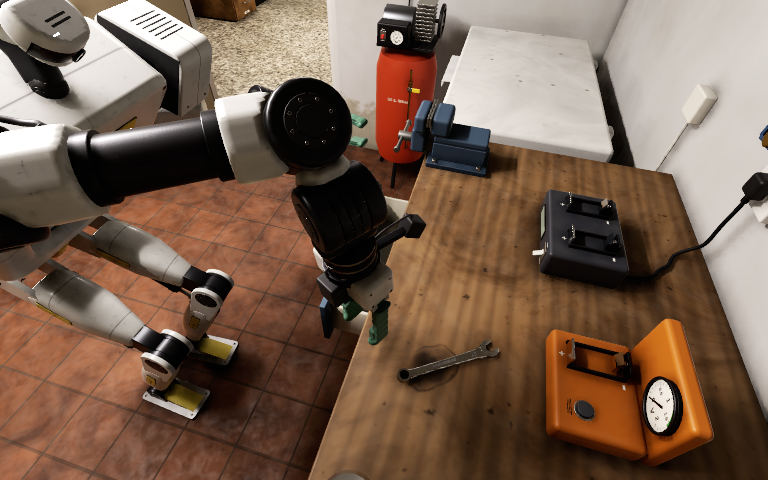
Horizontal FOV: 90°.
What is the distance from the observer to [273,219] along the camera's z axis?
2073mm

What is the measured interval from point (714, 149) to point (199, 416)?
5.568ft

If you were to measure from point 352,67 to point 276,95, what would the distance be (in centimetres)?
206.6

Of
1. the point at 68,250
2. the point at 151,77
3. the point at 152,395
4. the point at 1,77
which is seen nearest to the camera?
the point at 1,77

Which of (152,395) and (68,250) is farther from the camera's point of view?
(68,250)

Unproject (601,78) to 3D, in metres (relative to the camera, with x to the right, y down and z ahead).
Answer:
(1.001, -0.743, 1.772)

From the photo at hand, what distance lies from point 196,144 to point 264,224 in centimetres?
179.3

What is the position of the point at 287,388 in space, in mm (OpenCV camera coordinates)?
(-365, 562, 1457)

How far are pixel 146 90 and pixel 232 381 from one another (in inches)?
44.07

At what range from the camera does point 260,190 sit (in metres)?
2.23

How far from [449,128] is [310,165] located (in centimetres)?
63.5

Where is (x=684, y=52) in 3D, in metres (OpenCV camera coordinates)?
(0.829, -0.517, 1.062)

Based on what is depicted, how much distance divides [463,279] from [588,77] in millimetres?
1144

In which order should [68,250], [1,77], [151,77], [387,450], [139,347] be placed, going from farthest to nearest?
[68,250] > [139,347] > [151,77] > [1,77] > [387,450]

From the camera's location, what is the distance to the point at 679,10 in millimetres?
1149

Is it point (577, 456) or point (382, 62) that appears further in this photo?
point (382, 62)

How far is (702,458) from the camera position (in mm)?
531

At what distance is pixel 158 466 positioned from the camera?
127.0 cm

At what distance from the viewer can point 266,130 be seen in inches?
12.57

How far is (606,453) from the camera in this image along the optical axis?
0.53 meters

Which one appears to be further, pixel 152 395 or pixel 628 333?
pixel 152 395

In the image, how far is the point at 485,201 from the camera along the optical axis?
2.905ft

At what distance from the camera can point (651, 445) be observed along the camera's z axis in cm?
49.9
